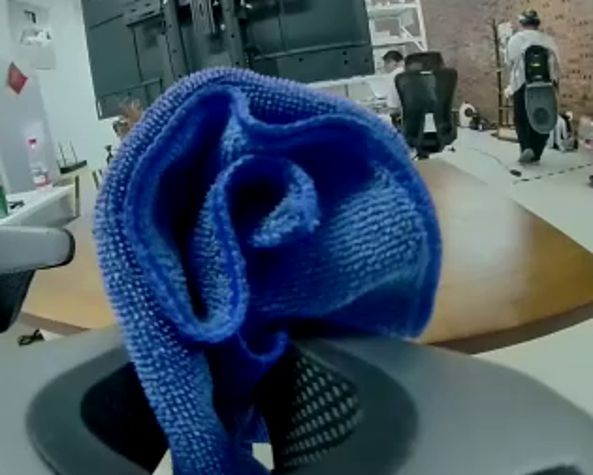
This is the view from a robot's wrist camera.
(1) Camera distance of the point at [388, 219], in cm? Format: JSON
Solution: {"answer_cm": 7.7}
(2) How far does the point at [426, 95] lie from the point of view of this shot, in cm? Format: JSON
Solution: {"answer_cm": 215.2}
(3) Tell me how far into the scene the point at [296, 93] sits, measured from the camera. (Unit: cm) Format: JSON
Solution: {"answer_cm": 6.8}
(4) Checking: how far is the point at [206, 278] from my camera right now, in cm? Format: JSON
Solution: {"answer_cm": 7.0}
(5) what is distance of the point at [426, 121] to the camera
(Unit: cm) Format: JSON
Solution: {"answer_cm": 234.4}
(6) How far away from the viewer does the point at [232, 31] sit, in cm? Format: JSON
Solution: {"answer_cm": 71.7}
